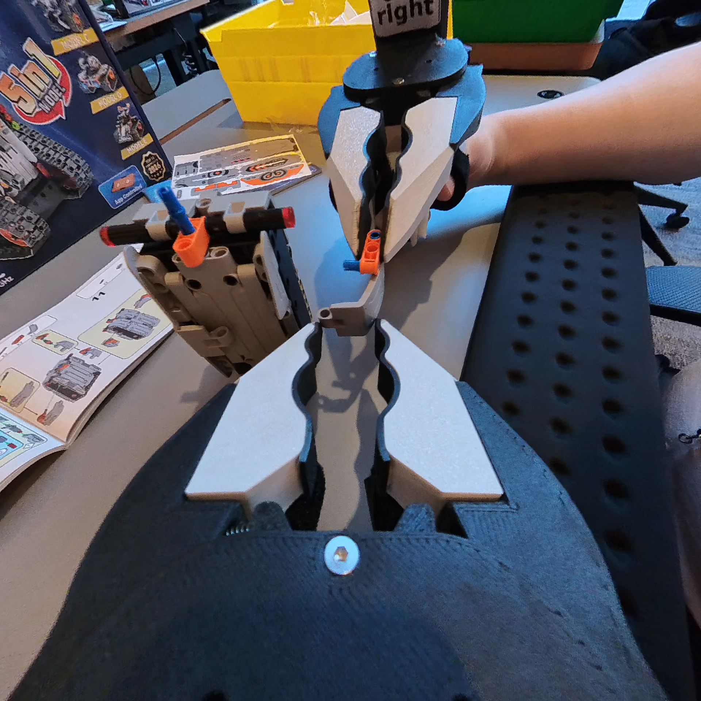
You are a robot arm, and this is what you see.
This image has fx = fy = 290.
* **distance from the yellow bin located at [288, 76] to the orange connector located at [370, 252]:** 16.6 inches
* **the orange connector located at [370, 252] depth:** 5.1 inches
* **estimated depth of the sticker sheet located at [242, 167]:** 14.9 inches
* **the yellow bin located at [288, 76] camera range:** 15.3 inches
